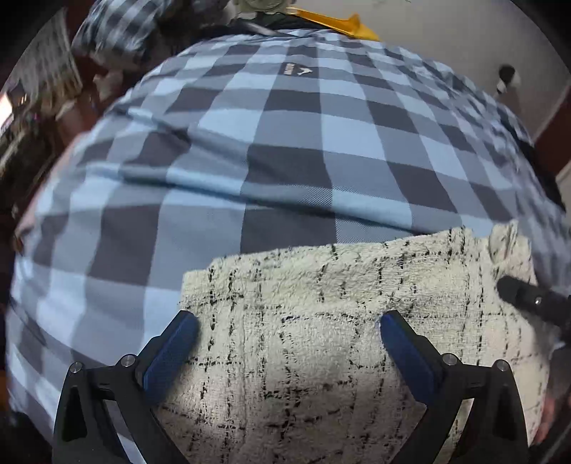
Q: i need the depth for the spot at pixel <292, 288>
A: 11.7cm, roughly.
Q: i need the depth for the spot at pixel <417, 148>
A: 24.2cm, roughly.
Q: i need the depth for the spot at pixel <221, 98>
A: 26.5cm, roughly.
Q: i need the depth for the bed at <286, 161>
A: 20.4cm, roughly.
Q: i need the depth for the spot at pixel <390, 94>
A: 31.1cm, roughly.
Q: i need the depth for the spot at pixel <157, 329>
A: 14.1cm, roughly.
